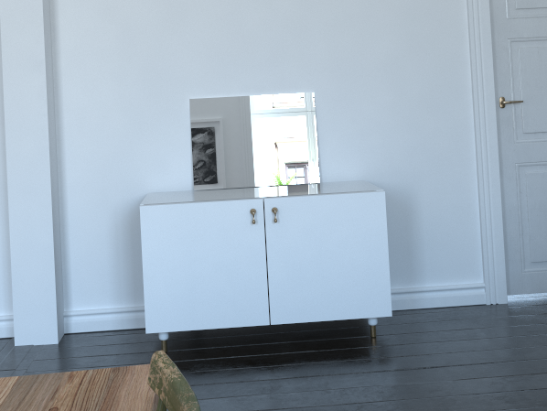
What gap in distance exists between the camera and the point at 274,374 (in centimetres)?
371

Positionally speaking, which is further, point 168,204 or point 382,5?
point 382,5

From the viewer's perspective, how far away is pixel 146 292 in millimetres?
3980

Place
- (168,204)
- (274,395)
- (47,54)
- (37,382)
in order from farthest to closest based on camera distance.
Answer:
(47,54) → (168,204) → (274,395) → (37,382)

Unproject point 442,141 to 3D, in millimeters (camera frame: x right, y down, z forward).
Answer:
(954, -363, 4571)

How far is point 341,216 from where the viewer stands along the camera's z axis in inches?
158

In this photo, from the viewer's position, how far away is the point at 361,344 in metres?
4.07

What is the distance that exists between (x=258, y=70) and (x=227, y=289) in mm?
1233

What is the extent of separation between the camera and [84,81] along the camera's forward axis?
4.37 metres

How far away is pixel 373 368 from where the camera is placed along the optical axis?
3724 mm

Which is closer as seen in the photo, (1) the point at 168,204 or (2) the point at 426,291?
(1) the point at 168,204

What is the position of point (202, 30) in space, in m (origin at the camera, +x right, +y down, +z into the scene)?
(-0.39, -0.97, 4.39)

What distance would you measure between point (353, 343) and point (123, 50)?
1962 mm

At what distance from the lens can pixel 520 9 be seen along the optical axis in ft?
15.0

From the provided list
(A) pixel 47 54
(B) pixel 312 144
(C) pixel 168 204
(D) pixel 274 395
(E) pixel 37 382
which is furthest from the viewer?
(B) pixel 312 144

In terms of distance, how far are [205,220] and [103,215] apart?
792 millimetres

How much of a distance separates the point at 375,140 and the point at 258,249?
102 centimetres

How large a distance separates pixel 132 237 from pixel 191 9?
1300 millimetres

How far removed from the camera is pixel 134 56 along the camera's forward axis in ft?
14.4

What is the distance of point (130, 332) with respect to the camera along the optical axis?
449cm

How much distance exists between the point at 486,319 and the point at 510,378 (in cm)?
89

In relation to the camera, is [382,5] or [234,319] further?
[382,5]

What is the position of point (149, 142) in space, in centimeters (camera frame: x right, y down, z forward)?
(-69, -35, 445)
